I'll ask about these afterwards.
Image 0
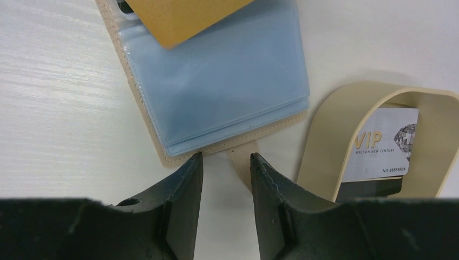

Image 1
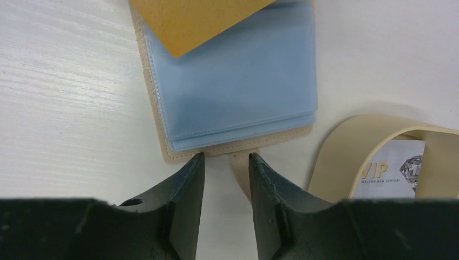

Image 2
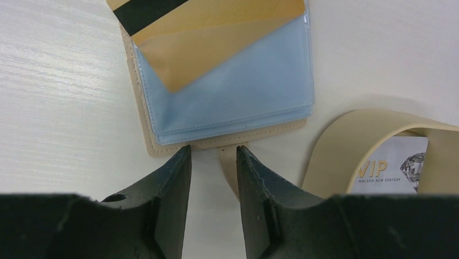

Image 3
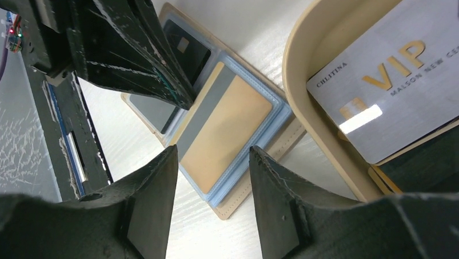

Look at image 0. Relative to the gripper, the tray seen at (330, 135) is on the right.
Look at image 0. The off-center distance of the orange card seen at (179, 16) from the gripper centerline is 2cm to the left.
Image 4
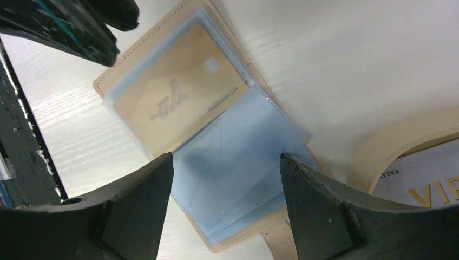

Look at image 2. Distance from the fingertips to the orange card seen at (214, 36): 7cm.
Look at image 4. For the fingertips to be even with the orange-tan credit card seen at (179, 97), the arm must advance 4cm.
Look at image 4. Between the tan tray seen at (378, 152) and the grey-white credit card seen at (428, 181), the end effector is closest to the tan tray.
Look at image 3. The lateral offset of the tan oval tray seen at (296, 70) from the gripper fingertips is 4cm to the right.
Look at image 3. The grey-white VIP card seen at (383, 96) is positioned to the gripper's right.
